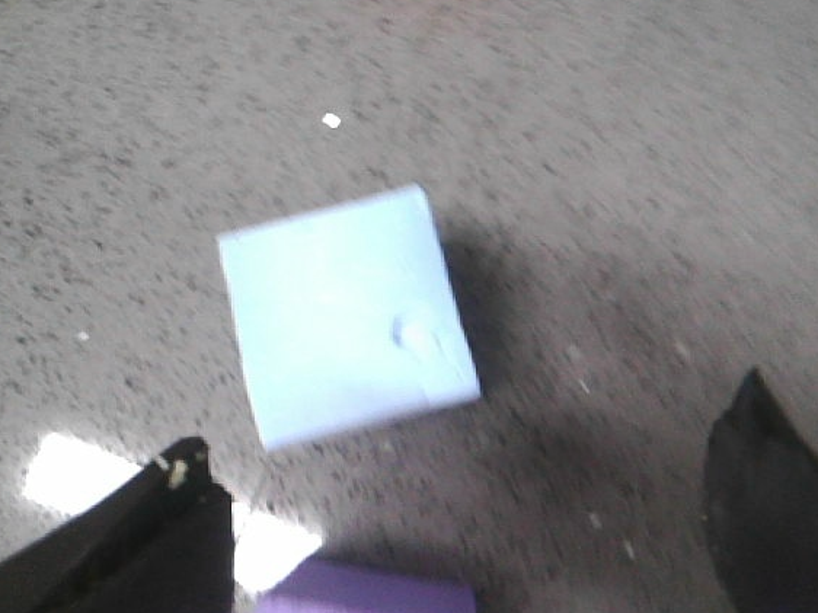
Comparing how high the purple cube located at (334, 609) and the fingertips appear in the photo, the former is lower.
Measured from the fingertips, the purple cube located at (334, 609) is 3.4 inches away.
